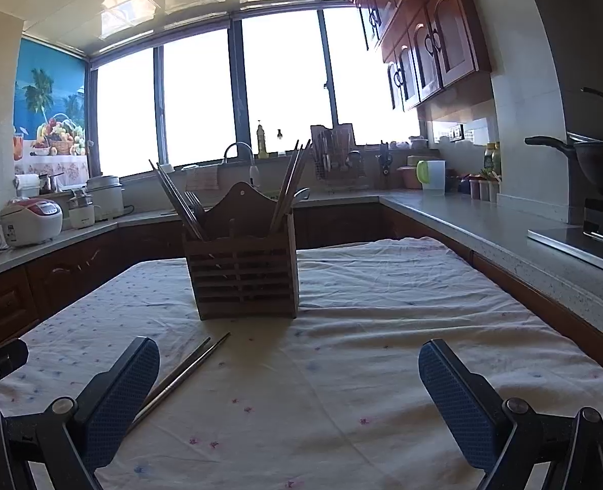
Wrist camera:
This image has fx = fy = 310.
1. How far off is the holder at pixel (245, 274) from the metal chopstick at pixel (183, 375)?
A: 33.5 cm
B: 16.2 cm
B
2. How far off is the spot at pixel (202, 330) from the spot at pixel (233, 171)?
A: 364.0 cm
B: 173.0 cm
B
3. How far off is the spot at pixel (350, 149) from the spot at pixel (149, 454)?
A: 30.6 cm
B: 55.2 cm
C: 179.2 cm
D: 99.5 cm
C
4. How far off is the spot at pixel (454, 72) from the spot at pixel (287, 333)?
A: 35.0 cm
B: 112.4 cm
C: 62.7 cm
B
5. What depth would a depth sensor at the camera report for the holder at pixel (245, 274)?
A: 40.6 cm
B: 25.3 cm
A
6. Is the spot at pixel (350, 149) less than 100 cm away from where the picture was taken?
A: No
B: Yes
A
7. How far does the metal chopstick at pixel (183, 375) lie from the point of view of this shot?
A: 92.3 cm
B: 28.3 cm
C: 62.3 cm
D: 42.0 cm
B
